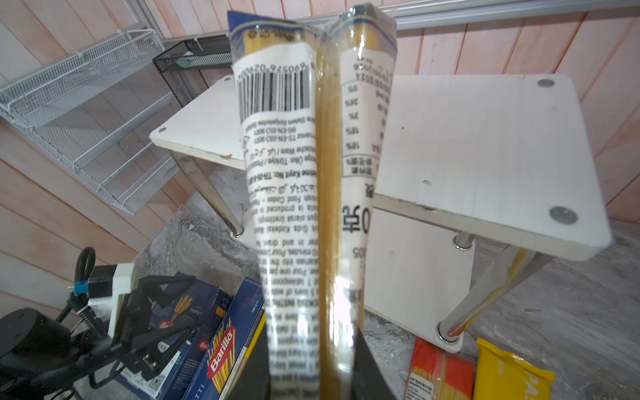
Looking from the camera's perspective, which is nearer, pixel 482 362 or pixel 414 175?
pixel 414 175

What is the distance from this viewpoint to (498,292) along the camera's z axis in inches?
7.59

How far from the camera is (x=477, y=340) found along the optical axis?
0.38 m

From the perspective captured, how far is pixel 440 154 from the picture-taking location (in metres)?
0.19

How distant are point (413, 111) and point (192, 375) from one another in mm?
548

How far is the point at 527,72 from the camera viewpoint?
1.245 feet

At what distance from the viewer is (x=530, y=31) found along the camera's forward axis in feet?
1.14

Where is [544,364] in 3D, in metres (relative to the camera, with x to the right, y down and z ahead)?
(0.377, 0.245, 0.349)

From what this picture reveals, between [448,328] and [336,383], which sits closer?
[336,383]

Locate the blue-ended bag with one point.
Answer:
(312, 193)

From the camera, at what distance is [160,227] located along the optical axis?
799 millimetres

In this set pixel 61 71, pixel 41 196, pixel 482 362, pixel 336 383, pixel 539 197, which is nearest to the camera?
pixel 336 383

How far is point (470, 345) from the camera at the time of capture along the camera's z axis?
14.98 inches

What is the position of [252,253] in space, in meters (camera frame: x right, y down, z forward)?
(-0.137, 0.141, 0.594)

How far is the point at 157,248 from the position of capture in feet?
2.23

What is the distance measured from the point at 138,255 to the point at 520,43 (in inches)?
41.92

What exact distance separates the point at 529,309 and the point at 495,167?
0.39m

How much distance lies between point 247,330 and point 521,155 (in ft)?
1.57
